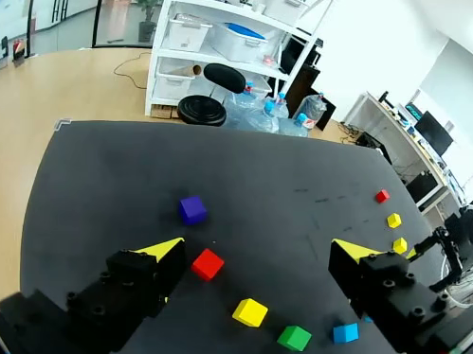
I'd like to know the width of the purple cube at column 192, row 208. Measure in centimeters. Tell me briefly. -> Something like 4 cm.
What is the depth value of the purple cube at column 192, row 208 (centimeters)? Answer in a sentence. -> The depth is 26 cm.
